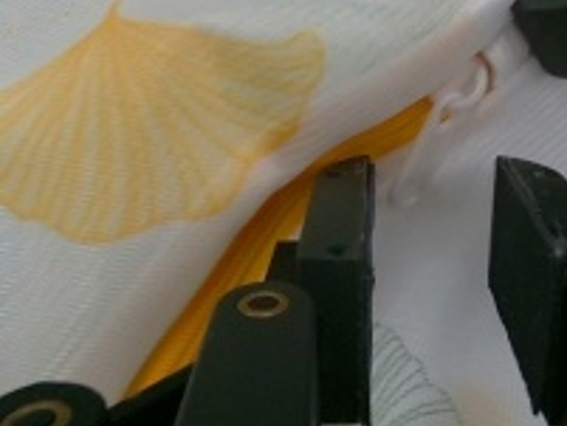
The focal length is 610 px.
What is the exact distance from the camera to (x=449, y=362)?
12.3cm

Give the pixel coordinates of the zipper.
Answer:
(241, 272)

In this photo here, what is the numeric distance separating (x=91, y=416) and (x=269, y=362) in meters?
0.016

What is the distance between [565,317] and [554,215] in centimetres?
1.4

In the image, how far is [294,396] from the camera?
56mm

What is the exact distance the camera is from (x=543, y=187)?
86 millimetres

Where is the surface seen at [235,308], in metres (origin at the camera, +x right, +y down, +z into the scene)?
(-0.005, 0.011, 0.071)

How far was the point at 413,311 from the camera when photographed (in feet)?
0.382

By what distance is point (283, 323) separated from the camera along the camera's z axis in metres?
0.067

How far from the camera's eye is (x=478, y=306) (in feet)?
0.403

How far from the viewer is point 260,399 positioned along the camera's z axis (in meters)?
0.056

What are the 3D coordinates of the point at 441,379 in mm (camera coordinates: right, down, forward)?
(33, 35, 124)

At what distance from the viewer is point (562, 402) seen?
0.071 metres
